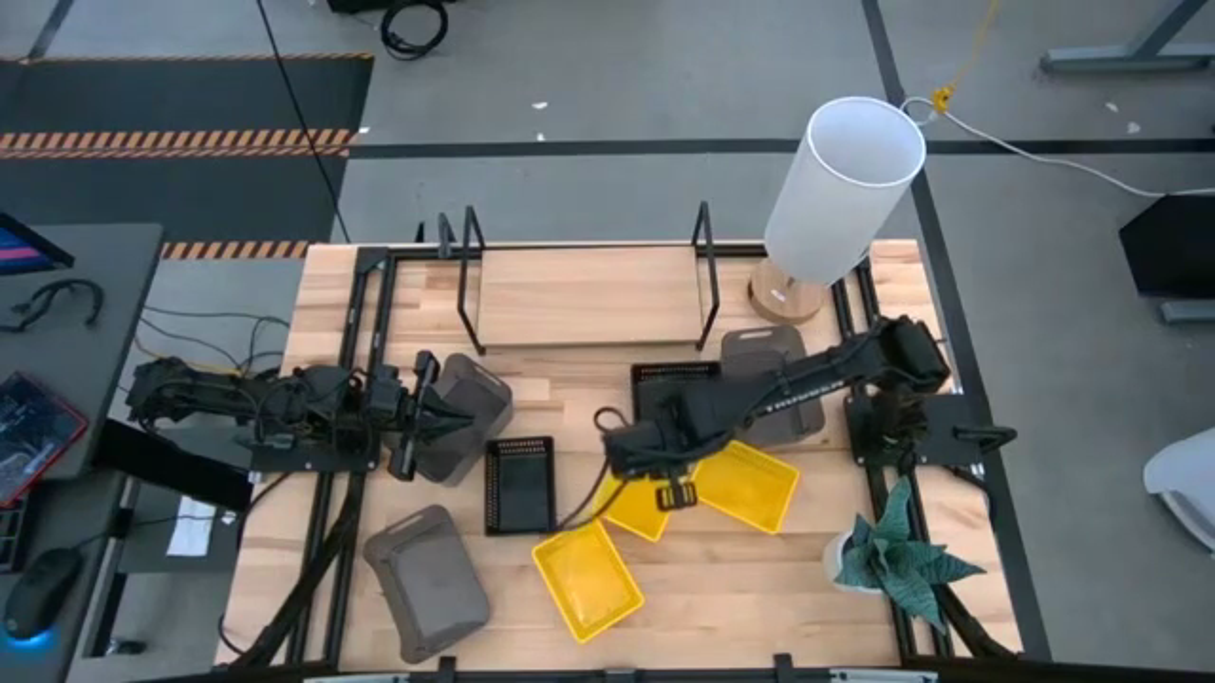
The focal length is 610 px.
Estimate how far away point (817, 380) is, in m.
0.654
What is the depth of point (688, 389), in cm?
68.9
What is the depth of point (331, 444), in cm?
90.8
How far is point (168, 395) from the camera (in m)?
0.836
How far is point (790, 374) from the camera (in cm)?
66.5
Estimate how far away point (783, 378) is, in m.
0.667
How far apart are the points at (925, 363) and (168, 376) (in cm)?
98.4
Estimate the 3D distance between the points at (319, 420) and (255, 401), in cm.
9.1
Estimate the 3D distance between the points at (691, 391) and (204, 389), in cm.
68.0
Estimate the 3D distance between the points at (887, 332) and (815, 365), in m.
0.121
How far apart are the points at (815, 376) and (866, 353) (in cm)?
5.8
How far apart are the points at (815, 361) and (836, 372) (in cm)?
2.5
